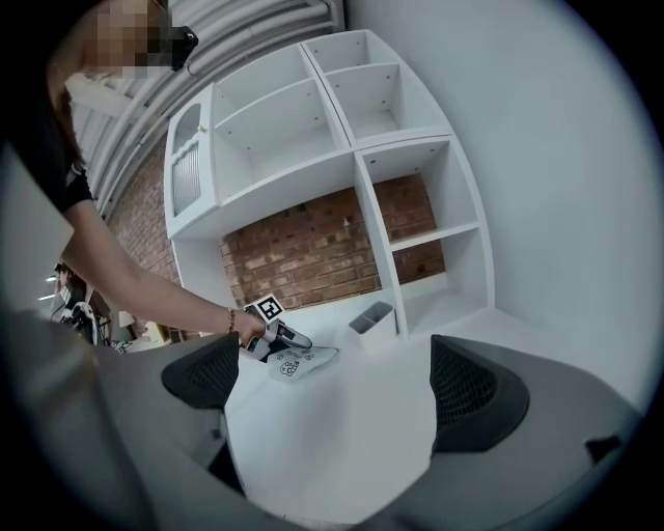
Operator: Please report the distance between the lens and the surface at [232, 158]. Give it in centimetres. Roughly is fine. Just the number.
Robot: 48
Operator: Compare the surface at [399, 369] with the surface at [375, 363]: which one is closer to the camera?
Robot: surface at [399, 369]
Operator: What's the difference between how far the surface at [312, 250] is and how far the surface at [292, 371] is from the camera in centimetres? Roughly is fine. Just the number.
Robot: 38
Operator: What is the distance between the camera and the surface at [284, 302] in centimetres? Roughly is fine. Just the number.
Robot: 74
